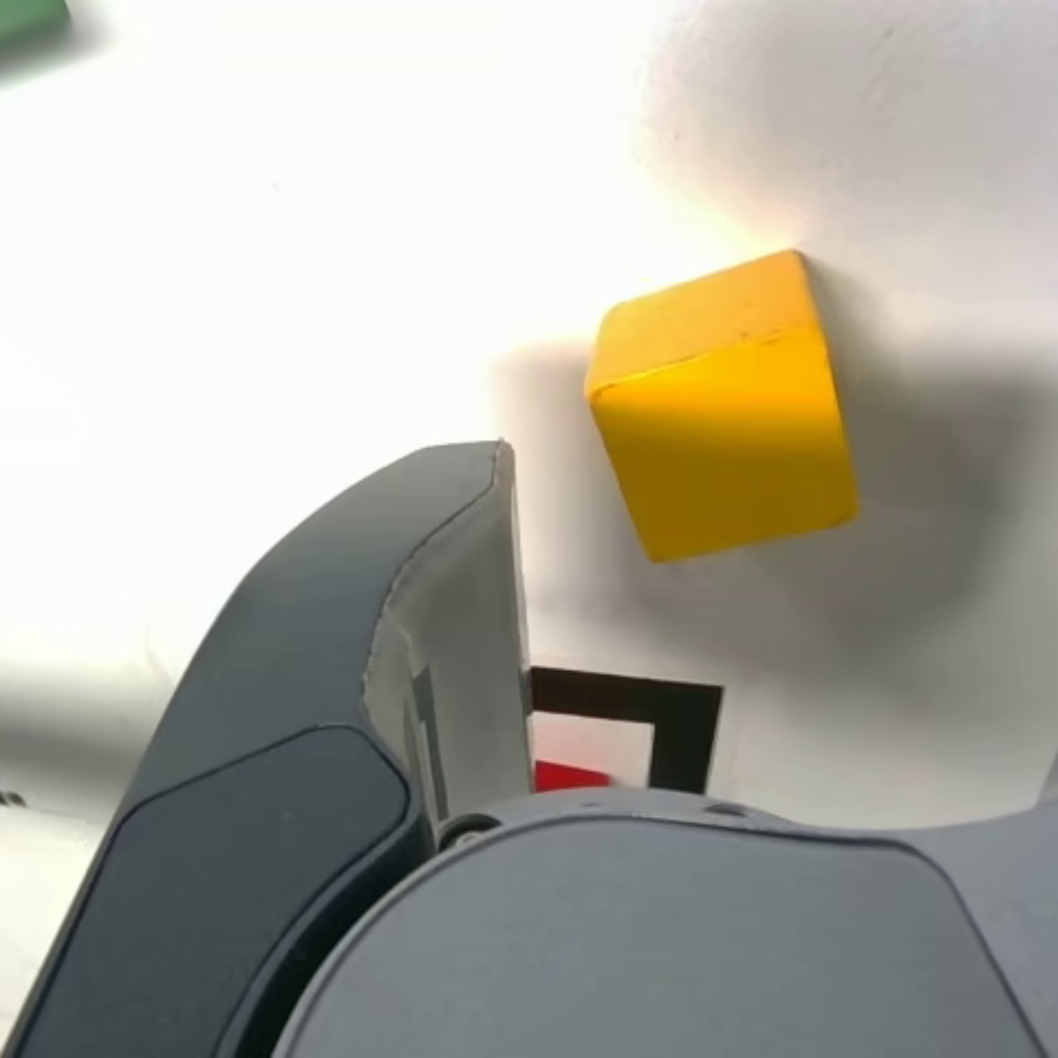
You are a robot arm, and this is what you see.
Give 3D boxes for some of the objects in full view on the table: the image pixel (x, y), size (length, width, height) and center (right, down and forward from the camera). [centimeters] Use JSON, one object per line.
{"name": "yellow cube", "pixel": [713, 400], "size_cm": [4.0, 3.9, 4.1], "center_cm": [3.8, -2.6, 16.8]}

